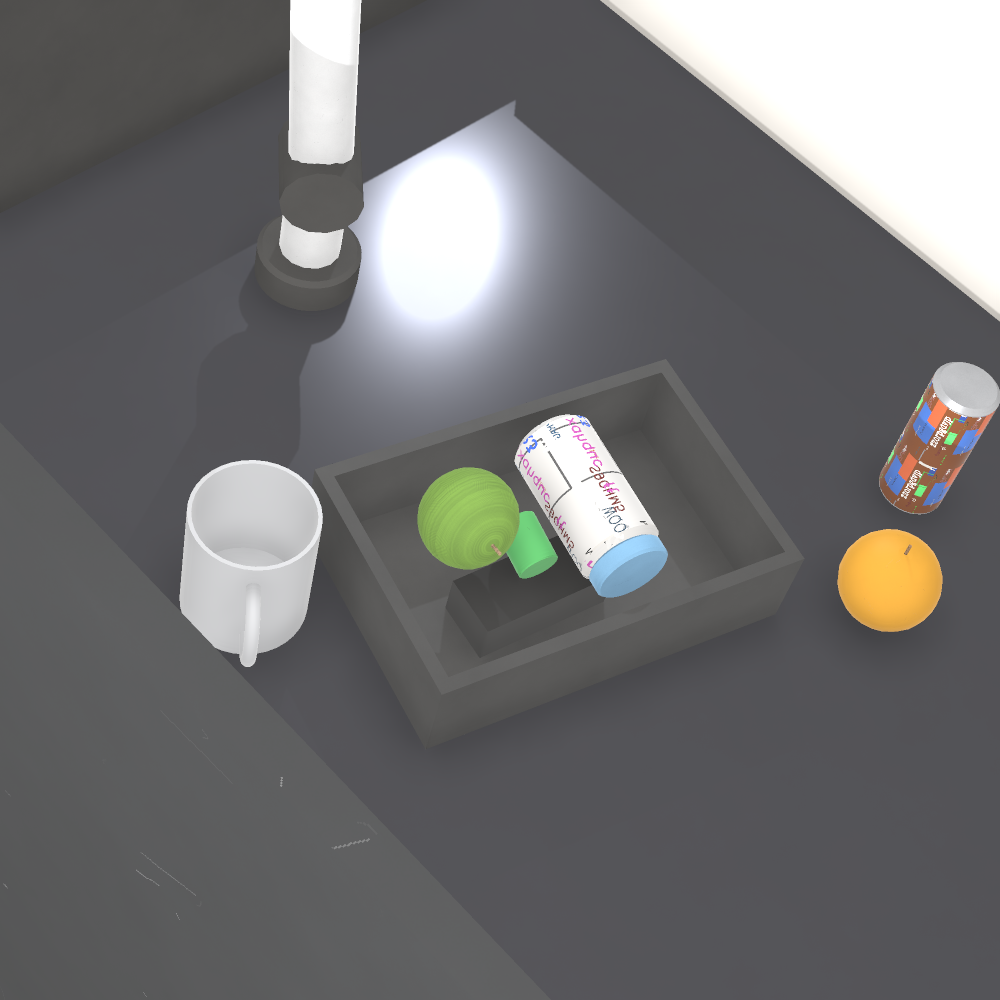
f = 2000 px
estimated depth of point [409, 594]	1.46 m
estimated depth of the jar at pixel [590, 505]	1.42 m
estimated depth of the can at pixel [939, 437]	1.51 m
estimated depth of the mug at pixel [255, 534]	1.45 m
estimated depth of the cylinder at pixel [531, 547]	1.42 m
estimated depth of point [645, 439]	1.59 m
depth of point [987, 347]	1.72 m
